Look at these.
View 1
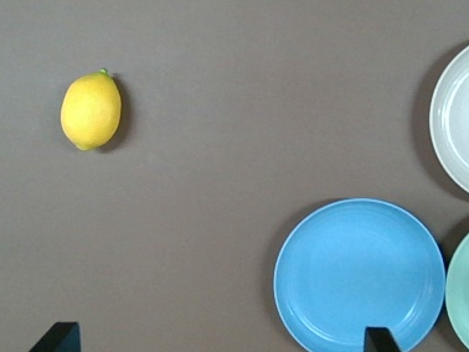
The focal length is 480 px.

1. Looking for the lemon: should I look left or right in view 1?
left
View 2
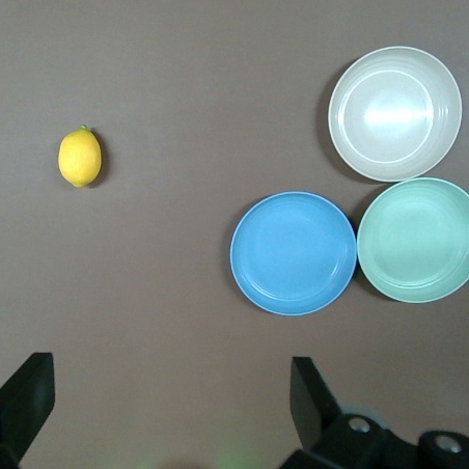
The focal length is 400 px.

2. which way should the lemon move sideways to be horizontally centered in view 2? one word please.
right
